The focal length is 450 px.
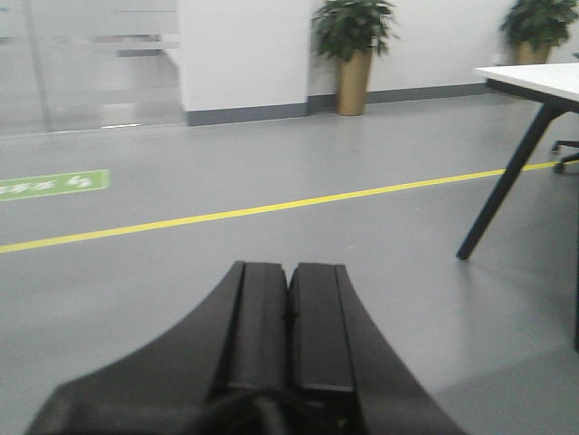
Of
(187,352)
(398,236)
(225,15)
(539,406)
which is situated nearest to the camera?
(187,352)

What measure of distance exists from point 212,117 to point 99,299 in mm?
2110

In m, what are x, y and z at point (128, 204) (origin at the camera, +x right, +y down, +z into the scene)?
(-0.752, 0.029, 2.262)

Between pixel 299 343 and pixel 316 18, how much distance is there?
3781 mm

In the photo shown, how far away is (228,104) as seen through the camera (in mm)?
3458

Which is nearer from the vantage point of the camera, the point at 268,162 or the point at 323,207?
the point at 323,207

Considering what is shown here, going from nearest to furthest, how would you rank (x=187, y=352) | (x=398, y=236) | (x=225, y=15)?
1. (x=187, y=352)
2. (x=398, y=236)
3. (x=225, y=15)

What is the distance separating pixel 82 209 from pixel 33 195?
0.361 m

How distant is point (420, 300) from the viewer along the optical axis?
1.568m

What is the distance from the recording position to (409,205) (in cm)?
227.8

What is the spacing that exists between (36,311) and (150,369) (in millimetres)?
1680

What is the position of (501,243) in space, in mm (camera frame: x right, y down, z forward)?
(953, 191, 1937)

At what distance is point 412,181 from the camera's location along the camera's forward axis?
8.404ft

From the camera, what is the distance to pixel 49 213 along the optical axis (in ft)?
7.162

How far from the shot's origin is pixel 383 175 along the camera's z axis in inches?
104.08

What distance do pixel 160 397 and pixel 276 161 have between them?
278.7 cm

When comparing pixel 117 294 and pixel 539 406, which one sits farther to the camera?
pixel 117 294

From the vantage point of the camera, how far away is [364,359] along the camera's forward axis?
0.090 metres

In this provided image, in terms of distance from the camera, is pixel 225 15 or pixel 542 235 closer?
pixel 542 235

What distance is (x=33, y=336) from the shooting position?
1.408 m

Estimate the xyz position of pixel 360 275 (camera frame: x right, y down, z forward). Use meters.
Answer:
(0.313, 0.293, 1.723)

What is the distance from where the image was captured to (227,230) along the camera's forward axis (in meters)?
2.022

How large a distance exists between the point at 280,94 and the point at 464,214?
1.899 meters
